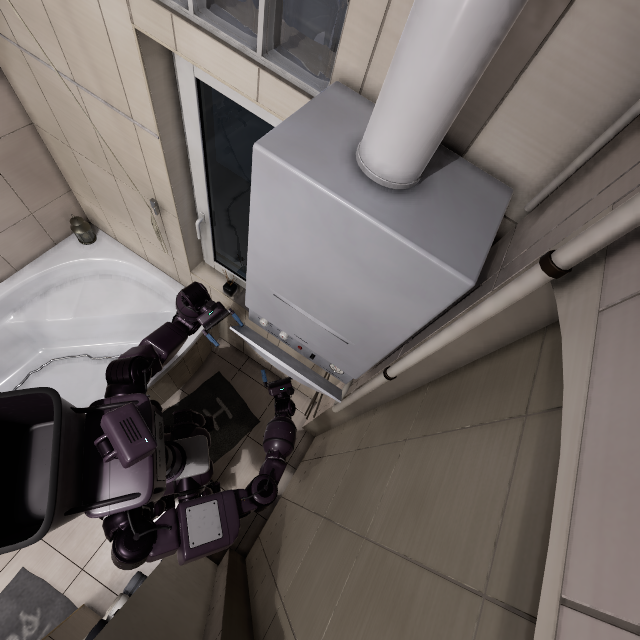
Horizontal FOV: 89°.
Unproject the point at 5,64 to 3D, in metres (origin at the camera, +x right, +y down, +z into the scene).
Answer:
(-1.260, -1.023, 1.293)

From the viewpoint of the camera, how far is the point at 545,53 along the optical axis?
1.652 ft

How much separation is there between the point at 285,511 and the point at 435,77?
1.929 meters

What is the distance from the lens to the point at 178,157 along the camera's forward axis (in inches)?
49.97

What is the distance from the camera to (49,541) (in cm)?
181.8

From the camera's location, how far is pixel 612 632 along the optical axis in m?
0.171

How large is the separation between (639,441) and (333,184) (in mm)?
493

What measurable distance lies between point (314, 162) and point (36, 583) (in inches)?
100.47

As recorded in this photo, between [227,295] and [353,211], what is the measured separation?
1.462 meters

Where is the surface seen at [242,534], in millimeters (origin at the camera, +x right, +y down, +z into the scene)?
(-489, 1352, 2036)

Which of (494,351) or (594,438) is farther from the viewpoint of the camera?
(494,351)

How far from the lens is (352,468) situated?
1.149m

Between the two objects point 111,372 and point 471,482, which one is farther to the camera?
point 111,372

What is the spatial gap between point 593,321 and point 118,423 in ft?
3.129

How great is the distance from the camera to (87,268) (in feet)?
6.777

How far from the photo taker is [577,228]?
0.461m

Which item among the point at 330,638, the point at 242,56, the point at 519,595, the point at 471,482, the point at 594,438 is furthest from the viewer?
the point at 242,56

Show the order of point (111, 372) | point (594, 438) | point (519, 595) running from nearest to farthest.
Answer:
point (594, 438), point (519, 595), point (111, 372)

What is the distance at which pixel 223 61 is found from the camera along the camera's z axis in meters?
0.795

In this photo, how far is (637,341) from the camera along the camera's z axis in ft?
0.861

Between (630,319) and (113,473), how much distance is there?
1104mm

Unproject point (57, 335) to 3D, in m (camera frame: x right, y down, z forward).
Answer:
(-1.673, 0.099, 2.057)

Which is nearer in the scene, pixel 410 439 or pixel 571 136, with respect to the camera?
pixel 571 136
